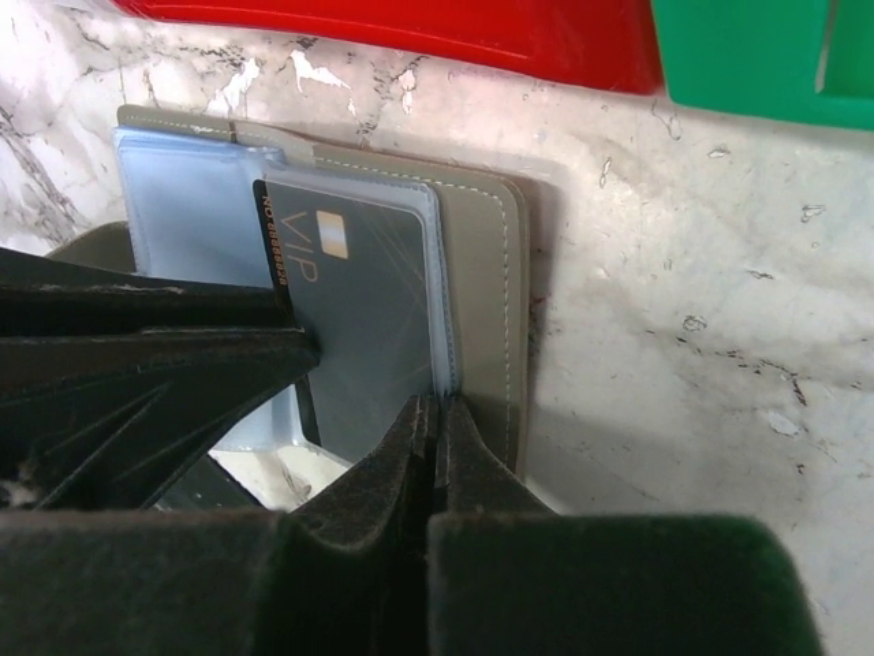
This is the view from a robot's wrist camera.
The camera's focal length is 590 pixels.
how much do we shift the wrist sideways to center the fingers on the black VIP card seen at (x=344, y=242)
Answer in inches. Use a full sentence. Relative to the jaws, the side-to-side position of the black VIP card seen at (x=344, y=242) is 0.9 in to the left.
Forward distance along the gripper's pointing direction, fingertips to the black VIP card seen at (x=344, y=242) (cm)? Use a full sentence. Moving straight along its axis, the tool tip reaches the level of the black VIP card seen at (x=344, y=242) after 2.9 cm.
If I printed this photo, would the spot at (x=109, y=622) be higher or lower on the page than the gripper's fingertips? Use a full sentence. The spot at (x=109, y=622) is lower in the photo.
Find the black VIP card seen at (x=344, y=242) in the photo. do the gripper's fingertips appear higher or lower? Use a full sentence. In the photo, the gripper's fingertips appear lower than the black VIP card seen at (x=344, y=242).
